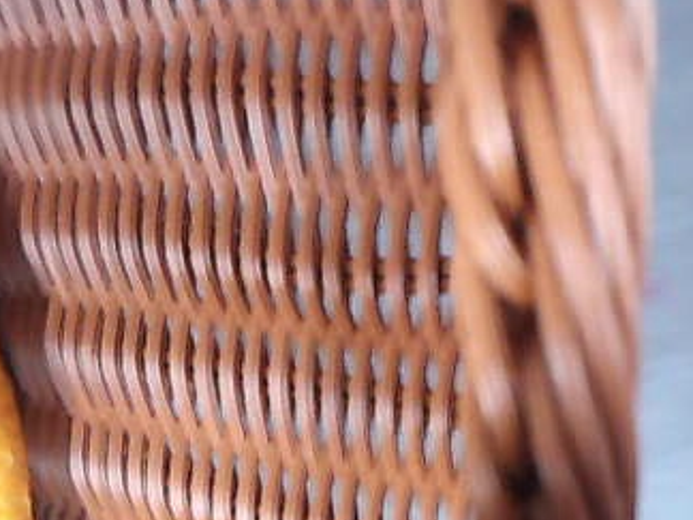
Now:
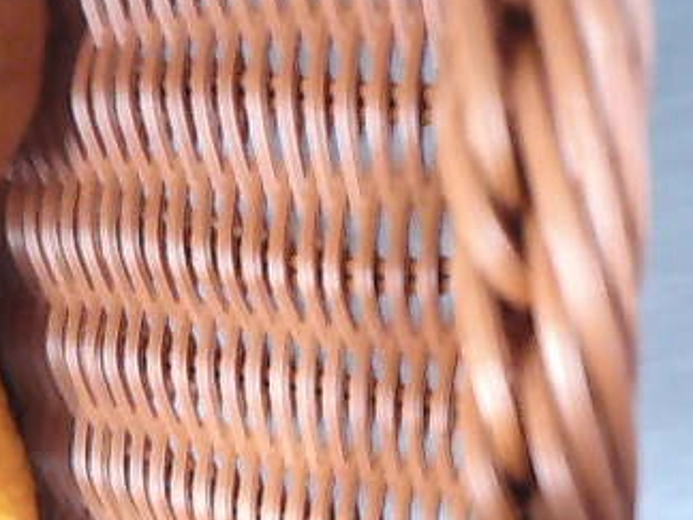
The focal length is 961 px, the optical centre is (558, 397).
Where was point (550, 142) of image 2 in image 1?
moved
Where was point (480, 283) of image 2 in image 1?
moved
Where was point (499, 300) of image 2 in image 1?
moved
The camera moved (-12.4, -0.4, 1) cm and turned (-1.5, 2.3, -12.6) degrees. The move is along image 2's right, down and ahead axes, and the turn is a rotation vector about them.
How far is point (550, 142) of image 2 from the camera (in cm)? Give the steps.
In image 1: it moved, so can't triangulate
Depth ≈ 7.4 cm
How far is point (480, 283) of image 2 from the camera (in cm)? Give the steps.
In image 1: it moved, so can't triangulate
Depth ≈ 7.9 cm
